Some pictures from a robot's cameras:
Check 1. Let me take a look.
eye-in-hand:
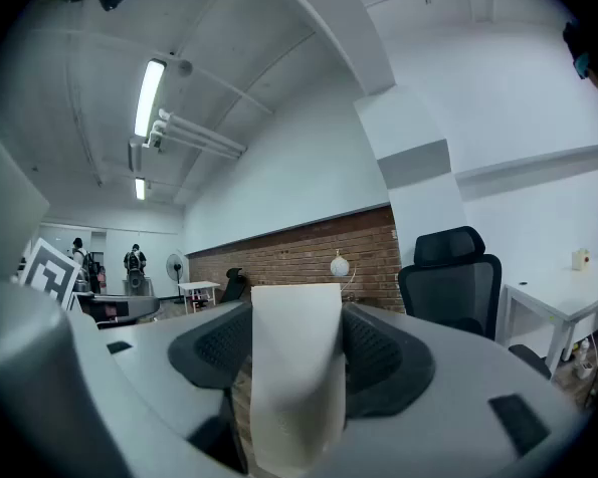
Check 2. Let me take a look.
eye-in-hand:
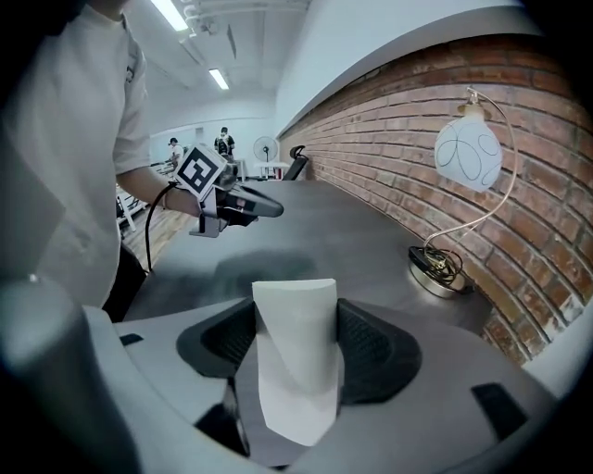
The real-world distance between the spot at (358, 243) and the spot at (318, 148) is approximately 1.23 meters.
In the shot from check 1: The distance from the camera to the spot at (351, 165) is 1.04 meters.
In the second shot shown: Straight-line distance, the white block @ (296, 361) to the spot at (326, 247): 0.29 meters.
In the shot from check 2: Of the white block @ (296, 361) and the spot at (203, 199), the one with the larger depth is the spot at (203, 199).
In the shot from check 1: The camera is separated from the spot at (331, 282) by 1.29 meters.
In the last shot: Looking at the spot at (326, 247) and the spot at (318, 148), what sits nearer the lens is the spot at (326, 247).
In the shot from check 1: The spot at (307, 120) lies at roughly 1.32 meters from the camera.
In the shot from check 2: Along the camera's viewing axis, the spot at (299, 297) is 0.08 meters out.
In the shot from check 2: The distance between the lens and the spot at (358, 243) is 0.37 meters.
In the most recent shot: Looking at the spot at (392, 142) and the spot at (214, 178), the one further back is the spot at (392, 142).
